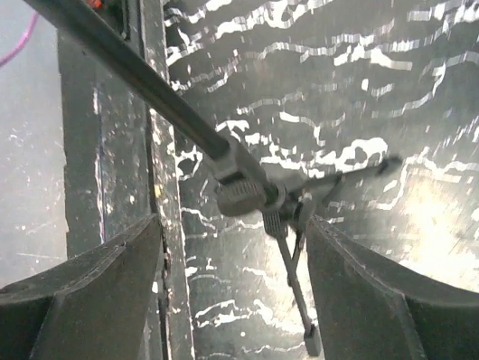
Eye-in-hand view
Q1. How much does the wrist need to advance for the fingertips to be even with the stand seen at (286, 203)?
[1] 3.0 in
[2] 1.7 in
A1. 2

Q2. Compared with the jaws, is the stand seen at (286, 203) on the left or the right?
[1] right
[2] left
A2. 1

